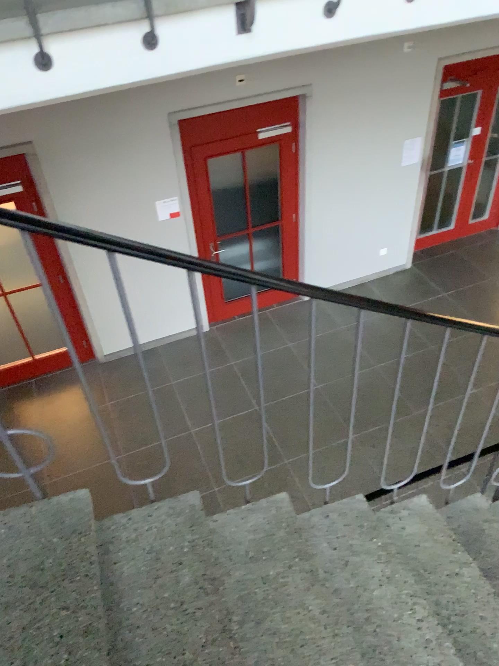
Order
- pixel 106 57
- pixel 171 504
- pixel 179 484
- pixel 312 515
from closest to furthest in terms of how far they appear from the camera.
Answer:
pixel 106 57 → pixel 171 504 → pixel 312 515 → pixel 179 484

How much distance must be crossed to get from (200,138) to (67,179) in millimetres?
1218

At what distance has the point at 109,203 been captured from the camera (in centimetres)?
497

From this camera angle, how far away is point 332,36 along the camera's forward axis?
1.70 metres

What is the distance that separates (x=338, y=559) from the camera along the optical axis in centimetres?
180

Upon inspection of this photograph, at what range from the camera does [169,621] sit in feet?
4.53

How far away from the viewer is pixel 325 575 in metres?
1.73

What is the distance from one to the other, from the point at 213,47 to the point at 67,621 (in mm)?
1554

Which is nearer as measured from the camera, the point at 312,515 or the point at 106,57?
the point at 106,57

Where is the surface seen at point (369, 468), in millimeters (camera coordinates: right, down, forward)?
(1019, 1201, 4633)

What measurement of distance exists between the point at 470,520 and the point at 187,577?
1294mm

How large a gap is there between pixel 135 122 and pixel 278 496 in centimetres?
377

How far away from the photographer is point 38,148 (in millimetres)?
4477

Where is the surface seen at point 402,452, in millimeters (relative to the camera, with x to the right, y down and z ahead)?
(1365, 1119, 4848)

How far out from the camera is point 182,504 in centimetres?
166

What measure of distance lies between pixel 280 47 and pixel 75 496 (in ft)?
4.72

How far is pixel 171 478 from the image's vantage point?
15.9ft

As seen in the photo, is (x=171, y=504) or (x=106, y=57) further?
(x=171, y=504)

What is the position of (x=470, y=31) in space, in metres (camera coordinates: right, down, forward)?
(0.90, -1.19, 2.22)

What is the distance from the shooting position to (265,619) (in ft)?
5.03

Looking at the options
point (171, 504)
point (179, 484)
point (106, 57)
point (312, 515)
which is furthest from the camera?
point (179, 484)

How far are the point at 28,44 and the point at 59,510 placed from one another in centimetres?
121

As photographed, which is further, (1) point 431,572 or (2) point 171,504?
(1) point 431,572
